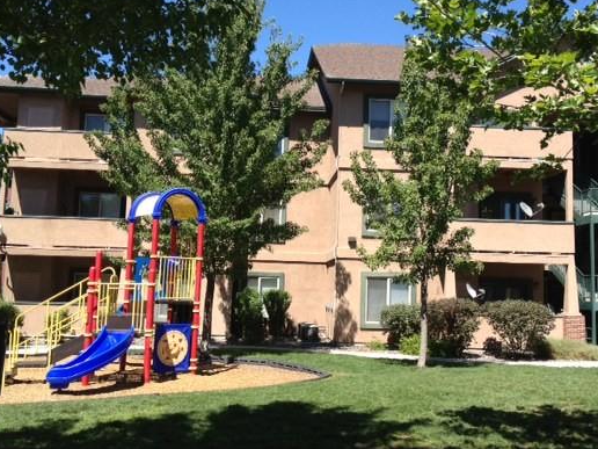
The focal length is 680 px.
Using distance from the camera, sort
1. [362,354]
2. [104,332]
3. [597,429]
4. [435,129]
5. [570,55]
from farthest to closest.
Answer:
[362,354] > [435,129] > [104,332] > [597,429] > [570,55]

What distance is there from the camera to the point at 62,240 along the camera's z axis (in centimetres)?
2331

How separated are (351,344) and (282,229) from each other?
19.8ft

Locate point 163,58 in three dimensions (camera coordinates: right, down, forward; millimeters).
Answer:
(-1355, -1665, 6792)

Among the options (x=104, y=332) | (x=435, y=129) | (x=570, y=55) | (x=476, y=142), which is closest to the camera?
(x=570, y=55)

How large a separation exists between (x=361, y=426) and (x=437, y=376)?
5.53 metres

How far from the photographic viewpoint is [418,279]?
1629 cm

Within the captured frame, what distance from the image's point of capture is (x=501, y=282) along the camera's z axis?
2337 cm

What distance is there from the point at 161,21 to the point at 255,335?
17026mm

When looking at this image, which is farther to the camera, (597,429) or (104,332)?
(104,332)

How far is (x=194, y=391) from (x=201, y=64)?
664 cm

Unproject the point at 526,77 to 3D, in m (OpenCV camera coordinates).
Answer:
(2.07, -1.33, 6.04)

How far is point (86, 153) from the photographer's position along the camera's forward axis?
2377 cm

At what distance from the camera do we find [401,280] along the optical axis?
16370 mm

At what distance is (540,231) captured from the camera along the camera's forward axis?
2213cm

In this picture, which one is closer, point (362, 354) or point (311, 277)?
point (362, 354)

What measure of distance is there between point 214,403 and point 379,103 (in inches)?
587

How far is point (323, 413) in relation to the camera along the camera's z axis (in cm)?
935

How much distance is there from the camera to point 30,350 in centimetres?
1544

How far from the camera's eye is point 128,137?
60.0 ft

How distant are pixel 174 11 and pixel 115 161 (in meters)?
12.6

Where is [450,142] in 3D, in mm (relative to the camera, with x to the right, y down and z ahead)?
(3484, -1895, 15417)

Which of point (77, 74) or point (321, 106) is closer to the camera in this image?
point (77, 74)
